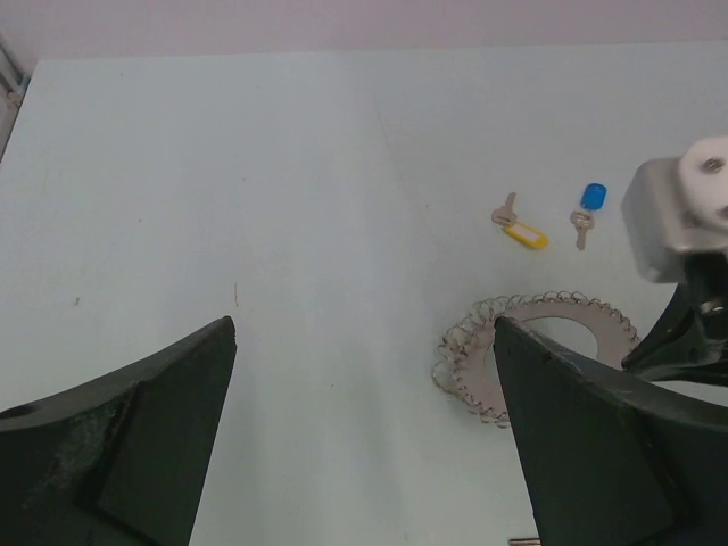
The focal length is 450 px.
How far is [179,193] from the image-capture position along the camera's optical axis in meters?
0.474

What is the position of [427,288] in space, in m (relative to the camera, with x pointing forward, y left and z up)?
(0.433, -0.058, -0.012)

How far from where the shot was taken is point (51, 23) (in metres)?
0.546

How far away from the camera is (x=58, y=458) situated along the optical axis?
65 millimetres

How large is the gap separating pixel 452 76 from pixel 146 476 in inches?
25.42

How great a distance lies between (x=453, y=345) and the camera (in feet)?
1.274

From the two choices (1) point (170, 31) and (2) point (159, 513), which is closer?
(2) point (159, 513)

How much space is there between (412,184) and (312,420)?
283 millimetres

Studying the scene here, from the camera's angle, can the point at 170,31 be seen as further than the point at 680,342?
Yes

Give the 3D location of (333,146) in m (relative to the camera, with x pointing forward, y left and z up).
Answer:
(0.532, 0.041, 0.156)

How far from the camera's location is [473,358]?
14.82 inches

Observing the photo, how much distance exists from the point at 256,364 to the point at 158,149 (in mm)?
294

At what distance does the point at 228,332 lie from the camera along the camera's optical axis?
0.472 ft

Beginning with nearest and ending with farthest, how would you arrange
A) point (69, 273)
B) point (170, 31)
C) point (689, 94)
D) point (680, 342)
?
1. point (680, 342)
2. point (69, 273)
3. point (170, 31)
4. point (689, 94)

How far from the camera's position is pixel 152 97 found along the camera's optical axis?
555 mm

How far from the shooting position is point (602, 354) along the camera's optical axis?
34.2 centimetres

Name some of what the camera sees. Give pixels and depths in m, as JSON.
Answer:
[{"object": "yellow-tagged key", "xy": [520, 233], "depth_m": 0.473}, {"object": "blue-tagged key", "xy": [587, 206], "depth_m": 0.503}]

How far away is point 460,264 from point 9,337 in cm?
41.1
